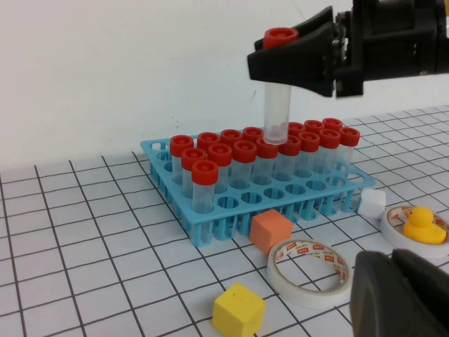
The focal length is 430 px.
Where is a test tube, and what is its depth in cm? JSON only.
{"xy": [181, 142], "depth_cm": 50.5}
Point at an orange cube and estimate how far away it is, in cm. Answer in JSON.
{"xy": [270, 227], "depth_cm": 49.1}
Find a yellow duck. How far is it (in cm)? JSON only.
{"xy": [419, 228], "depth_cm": 53.1}
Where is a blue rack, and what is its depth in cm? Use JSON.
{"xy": [312, 191], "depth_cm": 54.0}
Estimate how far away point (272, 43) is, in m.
0.351
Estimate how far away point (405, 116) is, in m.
0.945
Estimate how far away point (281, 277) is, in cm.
44.7
